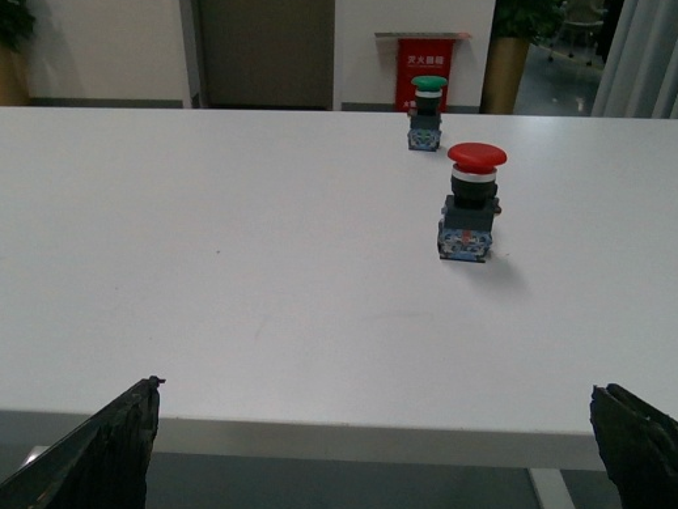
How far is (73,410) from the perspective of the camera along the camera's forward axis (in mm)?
241

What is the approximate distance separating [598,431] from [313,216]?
1.154 feet

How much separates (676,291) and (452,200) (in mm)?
157

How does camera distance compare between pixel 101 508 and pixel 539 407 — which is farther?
pixel 539 407

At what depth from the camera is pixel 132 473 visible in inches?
3.34

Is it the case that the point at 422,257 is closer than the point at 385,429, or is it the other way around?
the point at 385,429

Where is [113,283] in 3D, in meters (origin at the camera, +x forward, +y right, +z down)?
(0.342, -0.150, 0.019)

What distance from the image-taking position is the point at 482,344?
29.0cm

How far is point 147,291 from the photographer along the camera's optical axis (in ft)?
1.095

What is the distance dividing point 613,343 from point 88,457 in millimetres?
293

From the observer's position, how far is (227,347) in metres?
0.285

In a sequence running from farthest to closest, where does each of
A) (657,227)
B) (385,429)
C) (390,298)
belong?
1. (657,227)
2. (390,298)
3. (385,429)

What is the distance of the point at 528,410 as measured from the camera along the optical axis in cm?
24.7

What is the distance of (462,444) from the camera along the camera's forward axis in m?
0.238

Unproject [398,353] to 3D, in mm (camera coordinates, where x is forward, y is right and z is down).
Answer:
(283, 32, 54)

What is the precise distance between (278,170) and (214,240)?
15.9 centimetres

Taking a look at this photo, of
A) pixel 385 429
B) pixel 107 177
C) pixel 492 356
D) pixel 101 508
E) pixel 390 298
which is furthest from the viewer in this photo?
pixel 107 177

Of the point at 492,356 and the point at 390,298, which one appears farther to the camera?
the point at 390,298

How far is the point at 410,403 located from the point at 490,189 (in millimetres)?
162

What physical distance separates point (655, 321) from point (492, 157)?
140 mm

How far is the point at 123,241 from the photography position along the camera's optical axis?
395 mm

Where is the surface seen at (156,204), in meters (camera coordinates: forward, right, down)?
(0.456, -0.161, -0.044)

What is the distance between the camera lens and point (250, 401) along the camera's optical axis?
24.9cm
